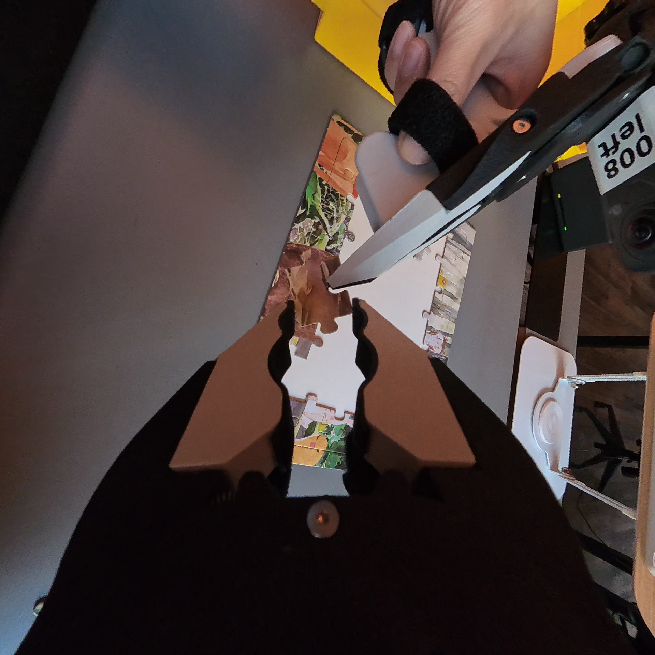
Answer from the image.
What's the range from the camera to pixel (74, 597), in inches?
It's 1.7 in away.
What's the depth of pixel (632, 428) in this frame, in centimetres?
Around 245.3 cm.
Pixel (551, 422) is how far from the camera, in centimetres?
Roughly 40.0 cm.
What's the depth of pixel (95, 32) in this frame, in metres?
I'd estimate 0.166 m.
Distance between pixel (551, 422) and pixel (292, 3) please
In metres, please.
Just about 0.569 m.
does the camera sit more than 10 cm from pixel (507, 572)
no
